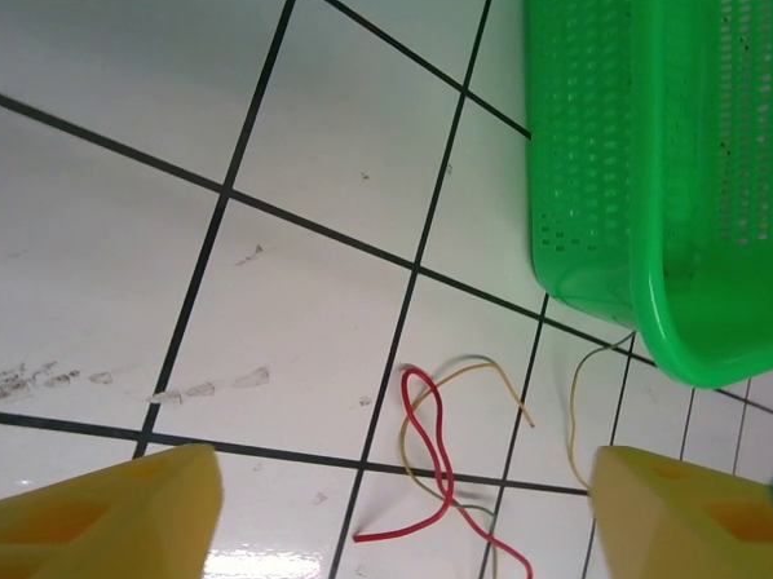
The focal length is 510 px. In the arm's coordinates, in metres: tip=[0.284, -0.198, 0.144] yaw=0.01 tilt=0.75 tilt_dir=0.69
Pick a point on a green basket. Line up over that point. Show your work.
Green basket: at (711, 203)
Going straight down, the gripper lands at: (205, 362)
Gap right in the picture ≈ 0.379 m
Gap up in the picture ≈ 0.090 m
Picture right, in the arm's axes = (cos(yaw), sin(yaw)) = (cos(0.01), sin(0.01)) = (1.000, 0.010)
Picture up, in the arm's axes = (-sin(yaw), cos(yaw)) = (-0.010, 1.000)
Move = gap right × picture right + gap up × picture up = 0.379 × (1.000, 0.010) + 0.090 × (-0.010, 1.000) = (0.378, 0.094) m
New position = tip + move = (0.284, -0.198) + (0.378, 0.094) = (0.662, -0.104) m
Distance to move = √(0.378² + 0.094²) = 0.390 m
Lined up already (within 0.02 m)? 0.390 ≥ 0.02, so no
